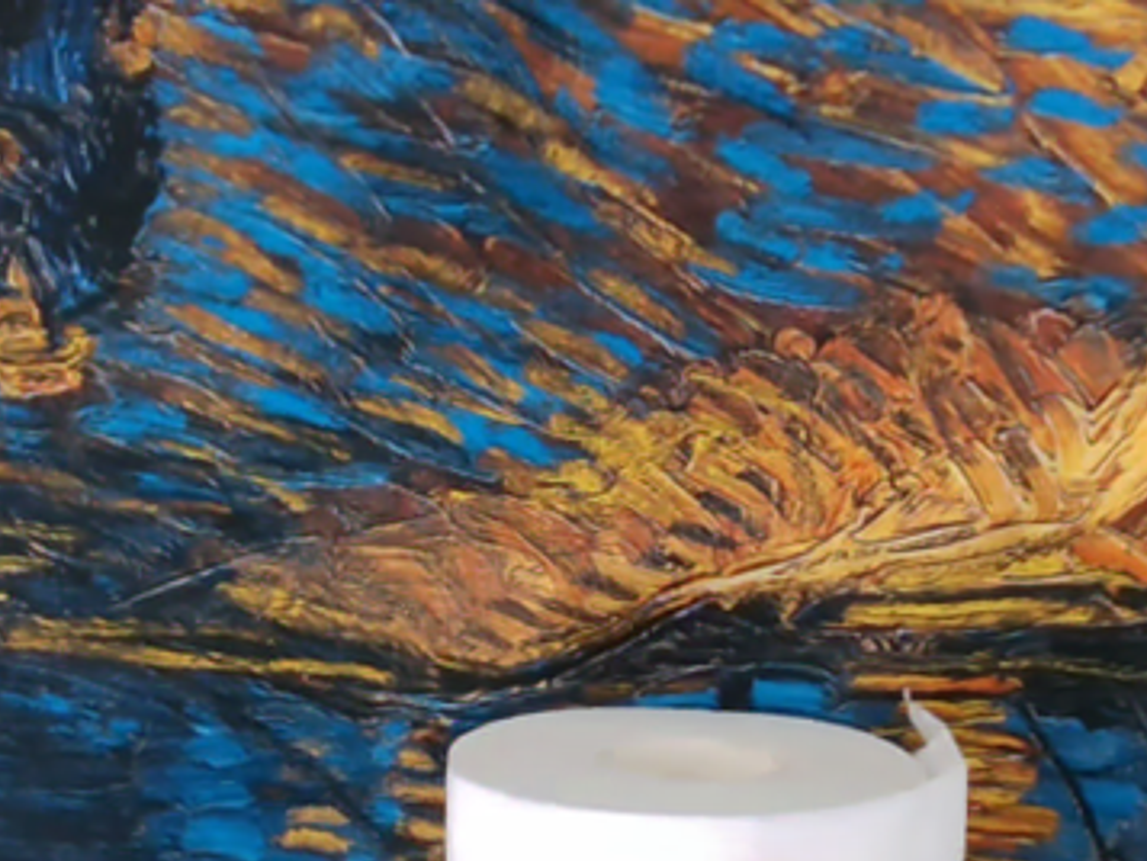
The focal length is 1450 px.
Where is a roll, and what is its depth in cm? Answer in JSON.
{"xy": [647, 824], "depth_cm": 28.8}
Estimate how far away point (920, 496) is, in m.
0.383
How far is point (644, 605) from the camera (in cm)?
38.9
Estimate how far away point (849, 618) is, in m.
0.390
